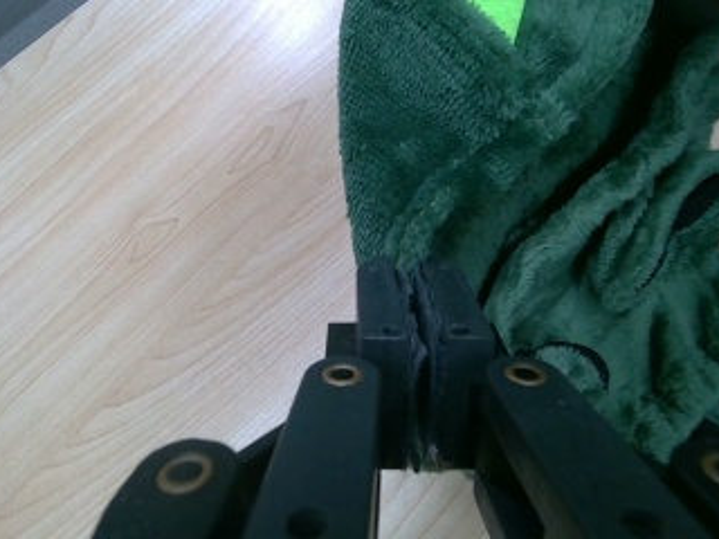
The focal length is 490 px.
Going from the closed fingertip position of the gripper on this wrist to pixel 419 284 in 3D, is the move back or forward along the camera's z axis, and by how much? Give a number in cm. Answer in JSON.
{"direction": "back", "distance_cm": 1.9}

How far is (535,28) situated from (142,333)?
0.215 m

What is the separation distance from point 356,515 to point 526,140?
7.4 cm

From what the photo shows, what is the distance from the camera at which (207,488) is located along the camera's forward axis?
0.053 meters

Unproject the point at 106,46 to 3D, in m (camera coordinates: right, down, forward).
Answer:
(-0.167, -0.148, 0.318)

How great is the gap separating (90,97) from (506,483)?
1.080 feet

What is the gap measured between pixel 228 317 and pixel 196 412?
0.045 metres

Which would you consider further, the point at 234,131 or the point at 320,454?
the point at 234,131

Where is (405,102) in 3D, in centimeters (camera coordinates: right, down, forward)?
(0.9, -3.3, 9.7)

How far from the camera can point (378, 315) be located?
8.4cm

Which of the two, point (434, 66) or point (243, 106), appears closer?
point (434, 66)

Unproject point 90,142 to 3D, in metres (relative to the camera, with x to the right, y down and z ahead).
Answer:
(-0.159, -0.075, 0.286)

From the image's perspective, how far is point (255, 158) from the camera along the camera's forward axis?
0.884ft

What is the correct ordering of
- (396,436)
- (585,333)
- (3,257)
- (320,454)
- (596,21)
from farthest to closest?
(3,257) → (585,333) → (596,21) → (396,436) → (320,454)

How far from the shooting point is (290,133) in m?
0.273

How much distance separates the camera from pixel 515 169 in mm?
97

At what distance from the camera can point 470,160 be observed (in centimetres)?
9.6

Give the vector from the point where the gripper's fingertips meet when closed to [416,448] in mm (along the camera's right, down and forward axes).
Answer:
(2, 24, -27)

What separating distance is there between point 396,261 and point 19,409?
0.723 ft

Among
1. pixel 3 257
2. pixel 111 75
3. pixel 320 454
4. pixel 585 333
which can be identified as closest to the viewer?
pixel 320 454

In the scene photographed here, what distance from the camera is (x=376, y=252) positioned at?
10.6 cm

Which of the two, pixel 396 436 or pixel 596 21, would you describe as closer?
pixel 396 436

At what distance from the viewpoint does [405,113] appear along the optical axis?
9.8 cm

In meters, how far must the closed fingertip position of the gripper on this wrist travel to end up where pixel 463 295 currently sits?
0.028

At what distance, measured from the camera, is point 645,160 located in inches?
5.13

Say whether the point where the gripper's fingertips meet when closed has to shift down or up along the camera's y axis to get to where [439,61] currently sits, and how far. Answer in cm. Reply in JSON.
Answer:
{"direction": "up", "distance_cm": 4.7}

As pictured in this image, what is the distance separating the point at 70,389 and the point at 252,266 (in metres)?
0.103
